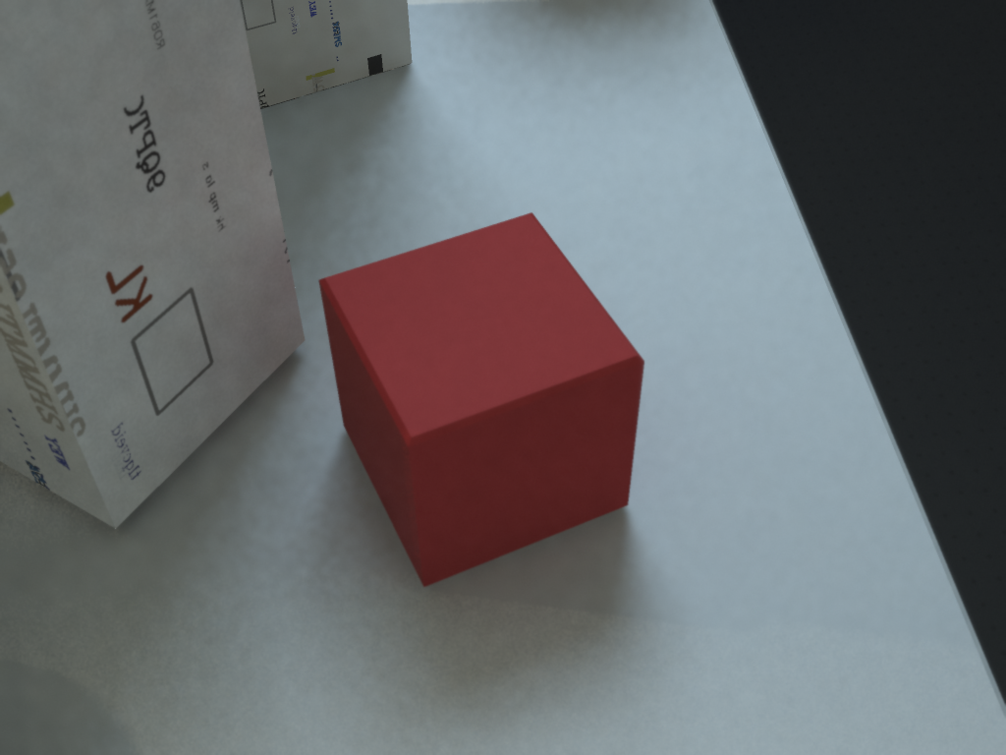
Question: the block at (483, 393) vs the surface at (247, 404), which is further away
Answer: the surface at (247, 404)

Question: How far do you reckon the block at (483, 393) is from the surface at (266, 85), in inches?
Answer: 7 inches

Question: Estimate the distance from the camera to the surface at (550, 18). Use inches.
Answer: 15 inches

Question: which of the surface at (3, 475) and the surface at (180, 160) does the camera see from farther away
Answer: the surface at (3, 475)

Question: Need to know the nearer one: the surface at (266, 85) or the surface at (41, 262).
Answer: the surface at (41, 262)

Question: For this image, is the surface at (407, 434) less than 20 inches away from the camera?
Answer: yes

